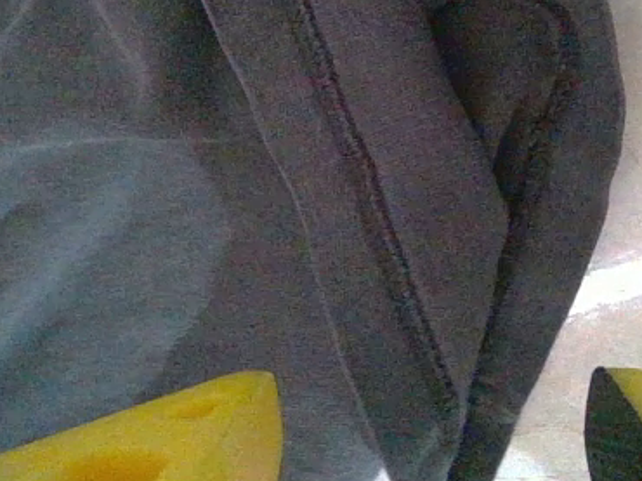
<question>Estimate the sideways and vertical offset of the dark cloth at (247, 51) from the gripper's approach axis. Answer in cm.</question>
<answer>left 3.9 cm and up 2.7 cm</answer>
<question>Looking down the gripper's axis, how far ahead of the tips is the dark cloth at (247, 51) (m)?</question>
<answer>0.070 m</answer>
